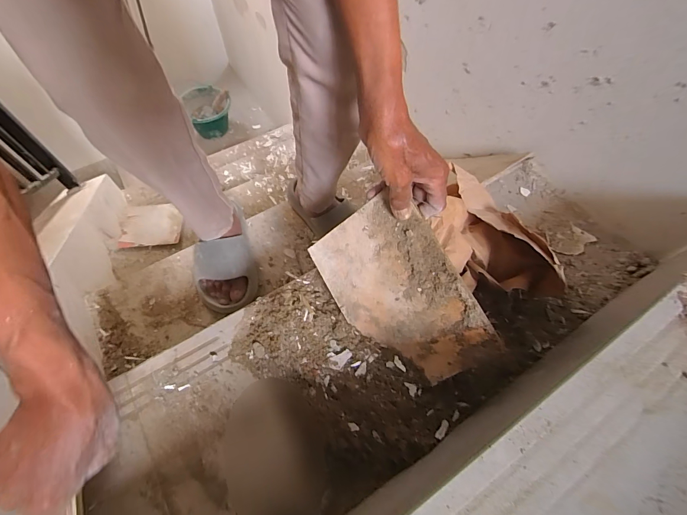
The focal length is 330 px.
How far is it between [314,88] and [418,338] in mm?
327

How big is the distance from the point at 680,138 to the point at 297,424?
0.618 m

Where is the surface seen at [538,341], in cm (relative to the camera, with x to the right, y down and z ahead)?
(26.3, 11.3, 44.5)

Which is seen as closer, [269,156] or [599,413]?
[599,413]

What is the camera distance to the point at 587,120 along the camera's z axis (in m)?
0.488

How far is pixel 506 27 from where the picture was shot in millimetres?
528

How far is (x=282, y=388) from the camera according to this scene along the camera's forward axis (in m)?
0.424

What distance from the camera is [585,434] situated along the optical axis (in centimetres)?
25.4

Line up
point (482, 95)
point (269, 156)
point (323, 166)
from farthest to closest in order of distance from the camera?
point (269, 156), point (482, 95), point (323, 166)

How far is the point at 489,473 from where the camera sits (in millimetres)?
240

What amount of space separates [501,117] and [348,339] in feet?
1.657

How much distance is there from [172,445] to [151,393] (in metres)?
0.071

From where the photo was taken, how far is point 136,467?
0.382 m

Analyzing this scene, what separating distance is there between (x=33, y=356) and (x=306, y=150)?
393 millimetres

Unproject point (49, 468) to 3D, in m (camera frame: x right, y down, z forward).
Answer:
(-0.219, 0.158, 0.247)

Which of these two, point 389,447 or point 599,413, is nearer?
point 599,413

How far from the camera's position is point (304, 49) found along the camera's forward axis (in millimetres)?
364

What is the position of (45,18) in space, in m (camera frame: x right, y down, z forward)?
(-0.240, -0.193, 0.266)

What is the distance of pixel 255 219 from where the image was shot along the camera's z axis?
0.754m

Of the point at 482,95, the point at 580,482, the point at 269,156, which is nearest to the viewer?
the point at 580,482

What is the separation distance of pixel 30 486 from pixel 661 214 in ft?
2.521

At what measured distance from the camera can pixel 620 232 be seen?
52.6cm

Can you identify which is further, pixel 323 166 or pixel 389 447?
pixel 323 166
